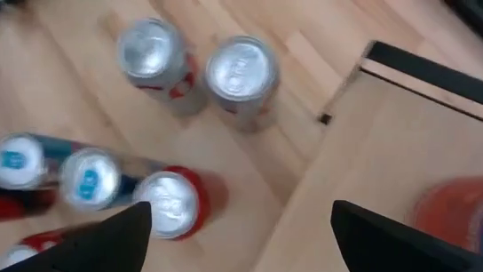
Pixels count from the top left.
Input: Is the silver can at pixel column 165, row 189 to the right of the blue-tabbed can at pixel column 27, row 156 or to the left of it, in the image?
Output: right
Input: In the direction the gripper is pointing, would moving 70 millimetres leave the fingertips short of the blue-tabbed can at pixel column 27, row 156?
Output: yes
